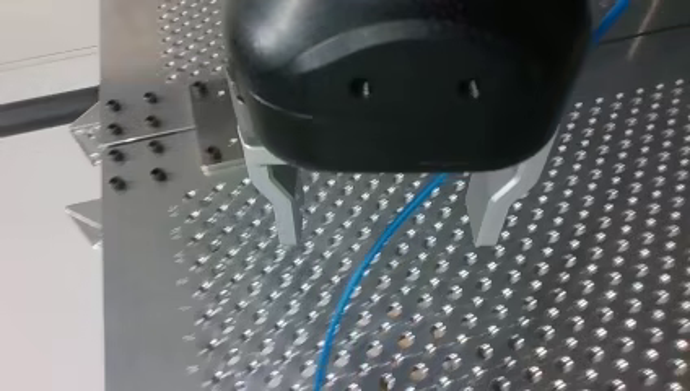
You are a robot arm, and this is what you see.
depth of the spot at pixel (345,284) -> 316 millimetres
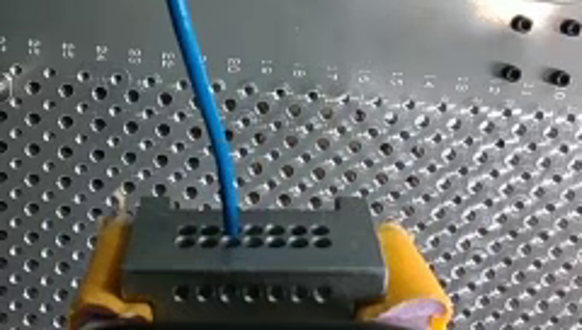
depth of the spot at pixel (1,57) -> 425 millimetres
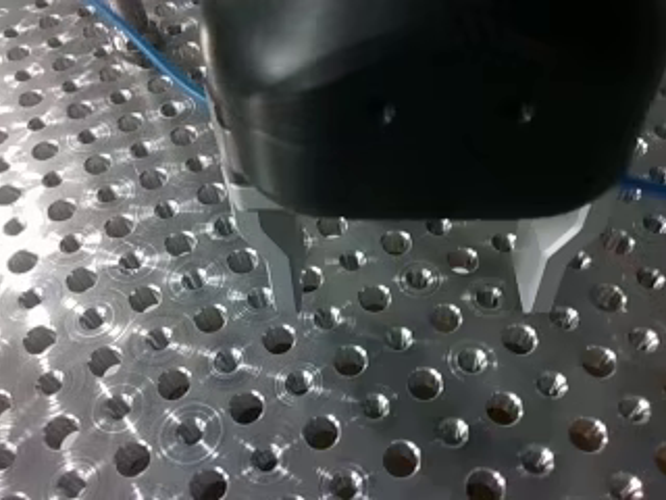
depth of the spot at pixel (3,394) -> 164 millimetres
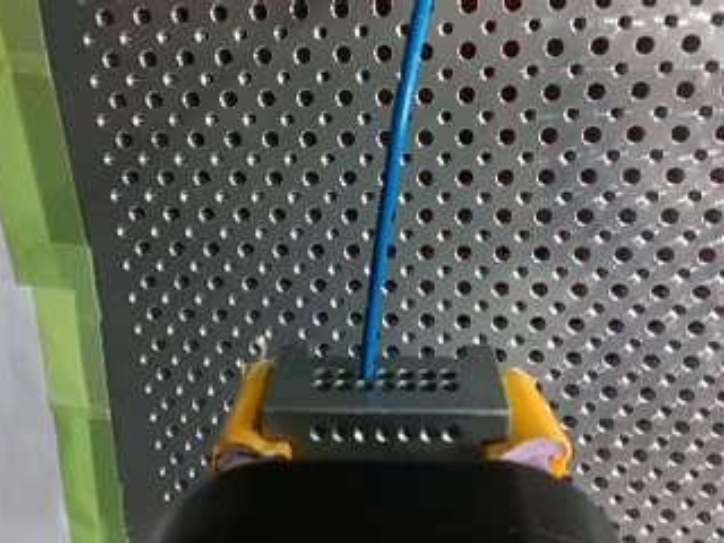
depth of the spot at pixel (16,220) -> 396 millimetres
